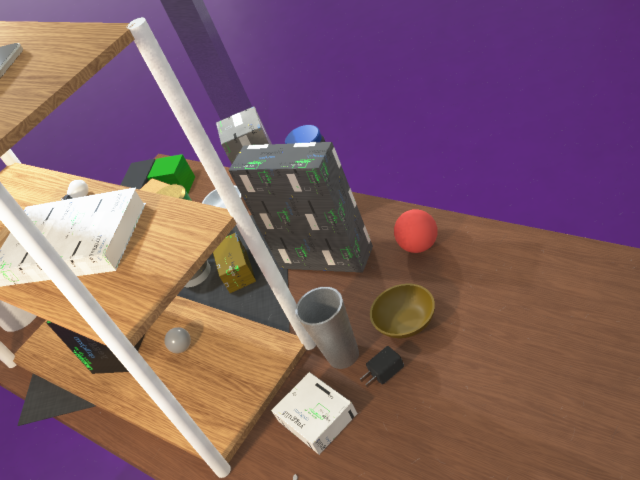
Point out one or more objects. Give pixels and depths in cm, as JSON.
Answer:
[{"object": "block", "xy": [173, 171], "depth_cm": 141.7}]

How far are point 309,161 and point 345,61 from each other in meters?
2.204

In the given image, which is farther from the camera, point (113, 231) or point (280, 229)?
point (280, 229)

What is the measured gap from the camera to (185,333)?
3.646 ft

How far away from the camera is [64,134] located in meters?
3.490

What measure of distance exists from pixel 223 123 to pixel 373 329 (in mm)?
422

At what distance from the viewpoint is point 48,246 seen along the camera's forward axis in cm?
68.2

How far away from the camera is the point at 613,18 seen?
270.1 cm

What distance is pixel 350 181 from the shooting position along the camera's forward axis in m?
2.521

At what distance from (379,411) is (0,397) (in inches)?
69.74

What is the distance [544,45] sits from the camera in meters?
2.722

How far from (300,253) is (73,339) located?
367mm

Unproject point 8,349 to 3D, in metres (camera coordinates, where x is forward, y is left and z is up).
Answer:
(1.241, 0.530, -0.186)

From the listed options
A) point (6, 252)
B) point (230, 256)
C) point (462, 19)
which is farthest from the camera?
point (462, 19)

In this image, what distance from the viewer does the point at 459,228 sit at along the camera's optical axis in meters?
1.142

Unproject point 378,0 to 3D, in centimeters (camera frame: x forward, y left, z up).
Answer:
(341.9, -27.4, 112.4)

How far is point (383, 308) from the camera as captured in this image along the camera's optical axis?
41.63 inches

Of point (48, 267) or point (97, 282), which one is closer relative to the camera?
point (48, 267)
